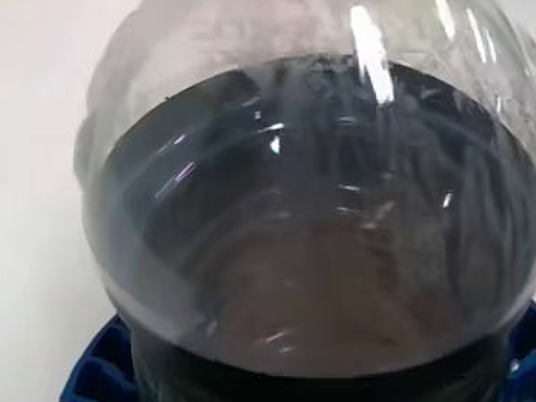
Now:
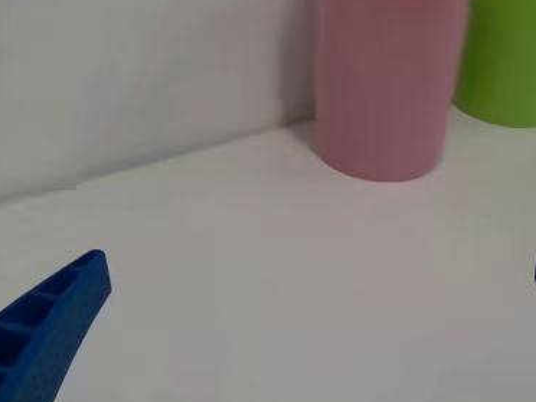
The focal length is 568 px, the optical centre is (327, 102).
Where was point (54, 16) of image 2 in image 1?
out of view
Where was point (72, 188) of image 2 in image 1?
out of view
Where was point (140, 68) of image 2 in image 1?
out of view
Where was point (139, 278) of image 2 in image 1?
out of view
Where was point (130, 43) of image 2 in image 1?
out of view
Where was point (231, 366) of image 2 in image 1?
out of view
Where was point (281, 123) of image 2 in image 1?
out of view
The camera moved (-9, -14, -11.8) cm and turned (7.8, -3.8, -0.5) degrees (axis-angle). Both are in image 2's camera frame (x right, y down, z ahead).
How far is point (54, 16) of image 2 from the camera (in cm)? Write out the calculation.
Same point in image 1: out of view, so can't triangulate
Depth by eye: about 51.6 cm
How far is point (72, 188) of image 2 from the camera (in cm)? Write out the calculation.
Same point in image 1: out of view, so can't triangulate
Depth by eye: about 58.3 cm
